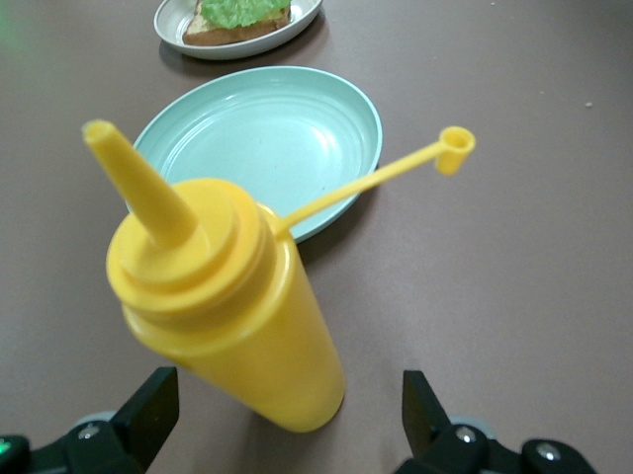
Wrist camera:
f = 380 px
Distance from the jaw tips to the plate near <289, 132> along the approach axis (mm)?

174

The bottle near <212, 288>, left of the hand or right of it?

left

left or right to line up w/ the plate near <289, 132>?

left

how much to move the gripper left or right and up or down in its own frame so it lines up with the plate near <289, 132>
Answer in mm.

13 left / 130 up

